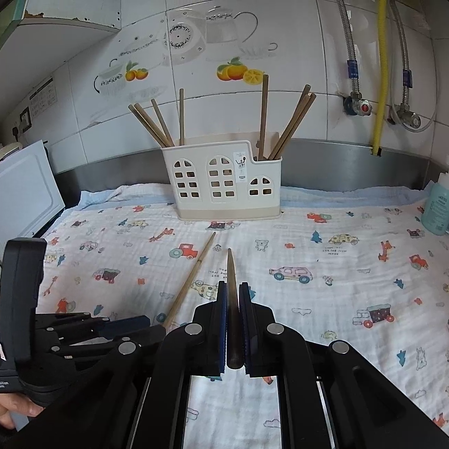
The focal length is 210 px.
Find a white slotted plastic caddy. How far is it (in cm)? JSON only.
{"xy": [218, 181], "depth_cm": 33.7}
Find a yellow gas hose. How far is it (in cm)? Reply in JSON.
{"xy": [379, 119], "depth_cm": 33.0}
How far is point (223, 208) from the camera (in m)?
0.368
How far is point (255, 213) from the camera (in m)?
0.369
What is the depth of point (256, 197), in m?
0.351
